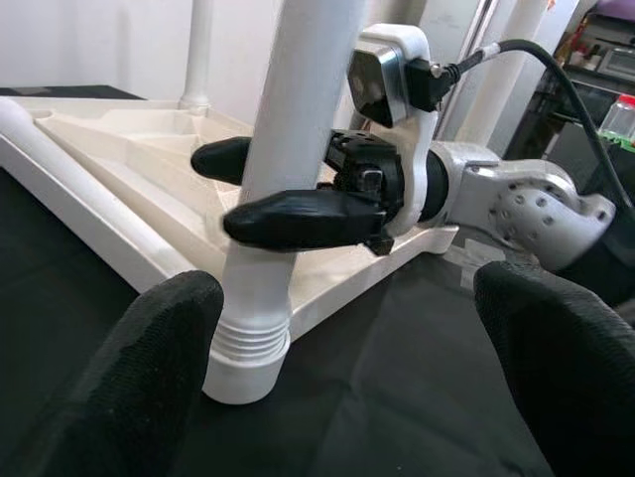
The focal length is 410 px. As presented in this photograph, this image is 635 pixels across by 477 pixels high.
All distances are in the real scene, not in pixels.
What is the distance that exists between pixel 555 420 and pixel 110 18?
3.004 feet

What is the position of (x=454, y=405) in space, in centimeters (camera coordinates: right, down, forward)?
(9.6, 11.9, 28.7)

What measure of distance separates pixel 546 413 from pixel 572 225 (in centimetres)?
19.7

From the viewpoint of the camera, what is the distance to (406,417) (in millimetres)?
266

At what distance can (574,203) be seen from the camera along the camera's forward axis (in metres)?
0.238

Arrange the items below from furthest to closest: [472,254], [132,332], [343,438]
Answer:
[472,254] → [343,438] → [132,332]

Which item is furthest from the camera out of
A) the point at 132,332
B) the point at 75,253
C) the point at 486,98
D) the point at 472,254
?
the point at 472,254

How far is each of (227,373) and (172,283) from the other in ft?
0.499

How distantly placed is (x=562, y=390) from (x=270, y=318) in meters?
0.166

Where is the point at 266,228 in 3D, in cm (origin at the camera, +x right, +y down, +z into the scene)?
(-2.3, -0.5, 17.1)

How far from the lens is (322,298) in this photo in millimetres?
295

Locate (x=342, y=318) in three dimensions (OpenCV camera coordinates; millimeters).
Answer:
(19, 67, 344)

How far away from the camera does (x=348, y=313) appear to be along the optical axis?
0.353 meters

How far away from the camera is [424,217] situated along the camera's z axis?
0.849 feet

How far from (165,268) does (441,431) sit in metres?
0.209

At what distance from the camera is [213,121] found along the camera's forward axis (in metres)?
0.624

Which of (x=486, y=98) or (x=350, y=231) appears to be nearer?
(x=350, y=231)

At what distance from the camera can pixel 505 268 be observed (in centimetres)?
9.3

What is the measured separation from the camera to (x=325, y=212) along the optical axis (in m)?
0.179

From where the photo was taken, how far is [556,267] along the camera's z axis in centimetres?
24.6

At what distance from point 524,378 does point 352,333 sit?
0.255m

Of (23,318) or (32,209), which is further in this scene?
(32,209)

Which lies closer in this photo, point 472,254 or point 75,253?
point 75,253
